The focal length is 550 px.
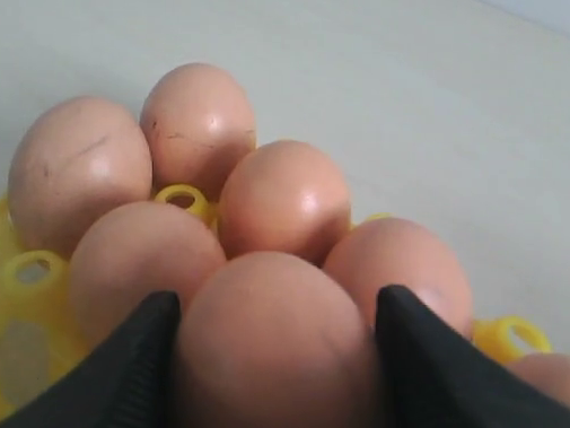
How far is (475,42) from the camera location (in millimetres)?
352

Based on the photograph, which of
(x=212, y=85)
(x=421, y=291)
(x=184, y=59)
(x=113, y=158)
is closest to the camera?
(x=421, y=291)

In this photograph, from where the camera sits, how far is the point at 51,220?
168 millimetres

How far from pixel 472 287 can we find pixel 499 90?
14.4 cm

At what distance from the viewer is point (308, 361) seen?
0.091m

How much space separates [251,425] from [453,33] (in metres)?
0.329

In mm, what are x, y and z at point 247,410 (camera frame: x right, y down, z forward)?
(-6, 30, 89)

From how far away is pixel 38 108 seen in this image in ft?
0.901

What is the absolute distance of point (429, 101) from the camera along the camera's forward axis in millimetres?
307

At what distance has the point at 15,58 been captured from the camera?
0.301 meters

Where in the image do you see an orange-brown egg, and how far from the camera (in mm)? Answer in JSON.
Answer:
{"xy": [272, 367], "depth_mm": 90}

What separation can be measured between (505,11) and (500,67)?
0.072 metres

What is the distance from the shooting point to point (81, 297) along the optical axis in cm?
14.0

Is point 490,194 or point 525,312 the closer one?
point 525,312

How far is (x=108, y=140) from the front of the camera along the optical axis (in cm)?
17.0

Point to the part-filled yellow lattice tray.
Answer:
(29, 265)

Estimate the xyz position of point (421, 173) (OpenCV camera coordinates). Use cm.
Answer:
(6.6, -2.0, 26.9)

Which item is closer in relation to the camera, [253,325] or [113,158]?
[253,325]

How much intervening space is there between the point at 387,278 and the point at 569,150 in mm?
200
